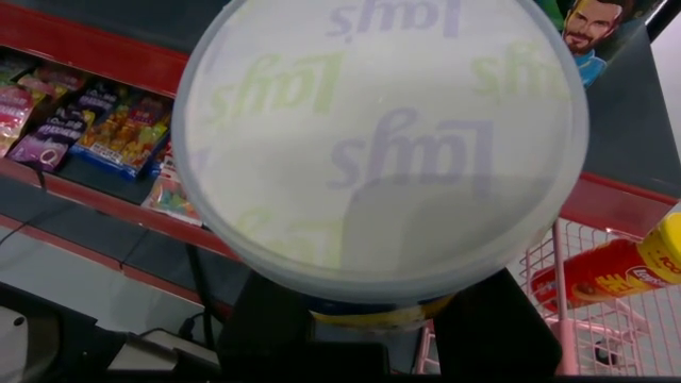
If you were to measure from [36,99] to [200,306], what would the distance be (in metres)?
0.671

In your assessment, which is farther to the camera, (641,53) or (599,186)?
(641,53)

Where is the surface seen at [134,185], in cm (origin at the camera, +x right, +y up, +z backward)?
(-40.4, 1.5, -69.4)

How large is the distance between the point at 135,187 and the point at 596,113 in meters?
0.738

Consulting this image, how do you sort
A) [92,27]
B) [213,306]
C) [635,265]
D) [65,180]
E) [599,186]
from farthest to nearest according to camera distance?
[213,306] → [65,180] → [635,265] → [92,27] → [599,186]

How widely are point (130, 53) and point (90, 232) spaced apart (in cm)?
98.3

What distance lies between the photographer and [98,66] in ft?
1.053

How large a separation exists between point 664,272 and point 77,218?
136.1cm

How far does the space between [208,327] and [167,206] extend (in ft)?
1.486

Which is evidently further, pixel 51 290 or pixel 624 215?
pixel 51 290

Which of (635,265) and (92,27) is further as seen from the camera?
(635,265)

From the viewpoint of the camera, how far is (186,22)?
1.035ft

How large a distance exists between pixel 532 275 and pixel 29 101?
1.043 m

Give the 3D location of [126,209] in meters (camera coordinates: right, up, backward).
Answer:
(-0.417, -0.031, -0.688)

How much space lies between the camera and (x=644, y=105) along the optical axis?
0.290m

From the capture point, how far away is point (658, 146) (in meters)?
0.263

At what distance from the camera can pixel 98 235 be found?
41.84 inches

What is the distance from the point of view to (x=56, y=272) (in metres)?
1.099

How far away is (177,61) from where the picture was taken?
29.6cm

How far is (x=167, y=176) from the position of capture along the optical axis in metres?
0.685

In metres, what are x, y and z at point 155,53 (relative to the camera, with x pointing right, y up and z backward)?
(-0.156, 0.120, -0.298)

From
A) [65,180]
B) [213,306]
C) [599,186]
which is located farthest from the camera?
[213,306]

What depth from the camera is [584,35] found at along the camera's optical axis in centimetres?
19.1
